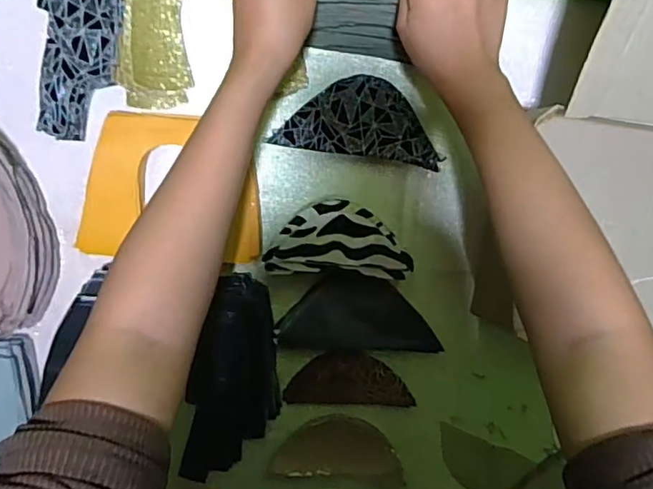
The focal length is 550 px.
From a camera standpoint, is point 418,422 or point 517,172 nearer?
point 517,172

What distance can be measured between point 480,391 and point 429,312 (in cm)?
9.3

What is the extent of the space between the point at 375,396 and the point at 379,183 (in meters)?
0.20

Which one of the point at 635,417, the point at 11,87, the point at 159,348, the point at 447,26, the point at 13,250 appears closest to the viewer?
the point at 635,417

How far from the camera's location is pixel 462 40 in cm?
38.7

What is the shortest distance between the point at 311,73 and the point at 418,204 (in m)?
0.16

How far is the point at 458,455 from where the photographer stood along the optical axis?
1.793 feet

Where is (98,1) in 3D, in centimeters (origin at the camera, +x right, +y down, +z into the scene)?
(-19.6, -20.9, 47.5)

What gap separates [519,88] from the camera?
53.6 cm

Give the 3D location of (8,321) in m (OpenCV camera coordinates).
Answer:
(-0.271, 0.066, 0.477)

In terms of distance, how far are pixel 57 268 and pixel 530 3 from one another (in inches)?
20.16

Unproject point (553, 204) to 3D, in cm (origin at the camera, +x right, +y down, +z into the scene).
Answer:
(14.5, -2.6, 34.8)

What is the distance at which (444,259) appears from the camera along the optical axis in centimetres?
53.6

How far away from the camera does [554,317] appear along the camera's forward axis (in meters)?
0.33

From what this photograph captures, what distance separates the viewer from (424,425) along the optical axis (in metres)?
0.55

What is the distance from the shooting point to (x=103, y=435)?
27.8 cm

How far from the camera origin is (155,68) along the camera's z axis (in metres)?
0.50

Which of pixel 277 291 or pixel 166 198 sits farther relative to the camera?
pixel 277 291

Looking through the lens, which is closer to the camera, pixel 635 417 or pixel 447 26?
pixel 635 417

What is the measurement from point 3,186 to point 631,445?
0.49 m

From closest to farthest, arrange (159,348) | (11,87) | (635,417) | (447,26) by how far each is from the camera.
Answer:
(635,417) < (159,348) < (447,26) < (11,87)

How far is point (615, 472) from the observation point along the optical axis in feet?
0.87

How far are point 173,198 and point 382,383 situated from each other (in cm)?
27.4
